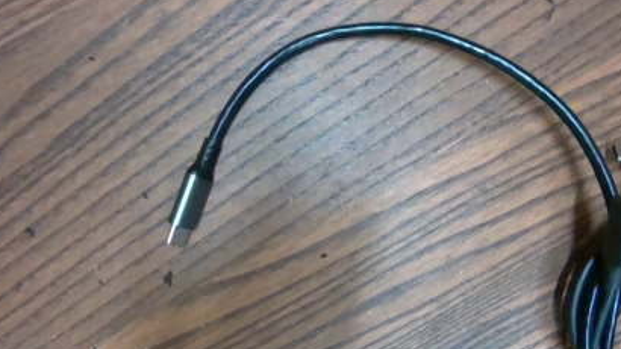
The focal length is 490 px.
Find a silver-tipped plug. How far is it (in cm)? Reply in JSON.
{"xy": [194, 191], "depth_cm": 19.5}
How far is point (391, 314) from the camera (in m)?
0.20
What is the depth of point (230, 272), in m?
0.20
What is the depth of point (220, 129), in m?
0.19
